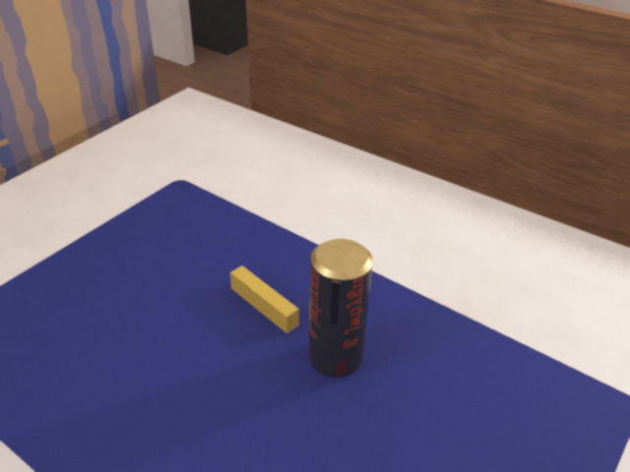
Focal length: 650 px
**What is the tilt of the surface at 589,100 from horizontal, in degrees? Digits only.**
90

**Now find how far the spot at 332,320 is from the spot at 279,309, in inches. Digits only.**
4

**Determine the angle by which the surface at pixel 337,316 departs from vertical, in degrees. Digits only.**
0

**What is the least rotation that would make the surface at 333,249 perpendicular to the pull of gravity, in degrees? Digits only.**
0

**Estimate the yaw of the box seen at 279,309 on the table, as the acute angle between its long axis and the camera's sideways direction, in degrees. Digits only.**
46

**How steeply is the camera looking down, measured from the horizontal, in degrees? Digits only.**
39

